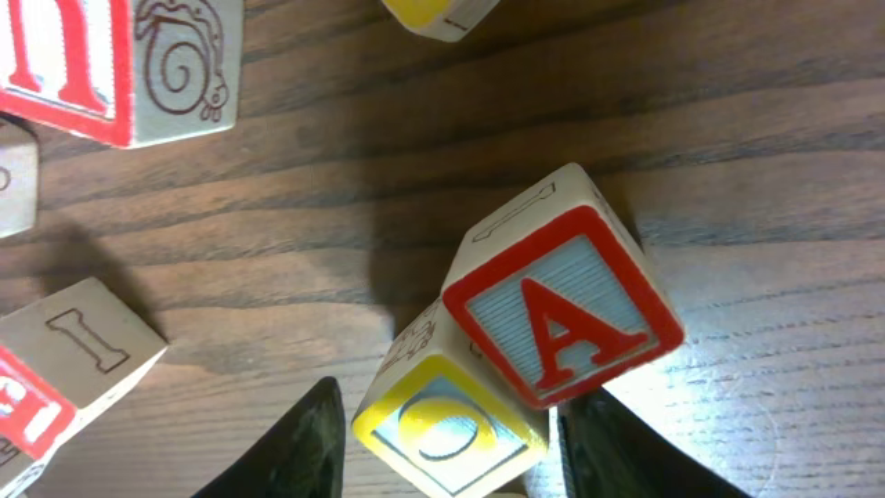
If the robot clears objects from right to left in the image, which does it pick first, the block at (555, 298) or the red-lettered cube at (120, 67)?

the block

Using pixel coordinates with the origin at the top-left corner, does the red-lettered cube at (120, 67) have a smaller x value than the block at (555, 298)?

yes

